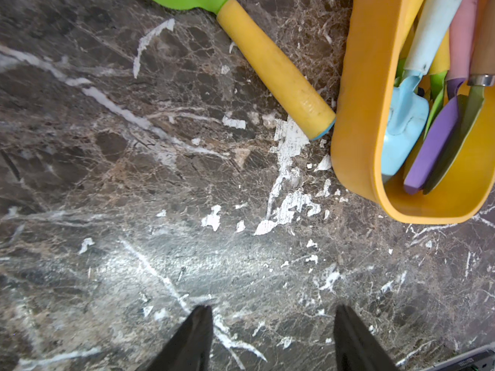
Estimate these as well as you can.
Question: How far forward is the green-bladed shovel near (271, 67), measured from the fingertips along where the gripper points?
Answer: approx. 11.6 cm

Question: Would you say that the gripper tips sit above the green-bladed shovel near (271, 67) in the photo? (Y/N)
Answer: N

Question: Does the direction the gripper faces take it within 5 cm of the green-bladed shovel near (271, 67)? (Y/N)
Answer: N

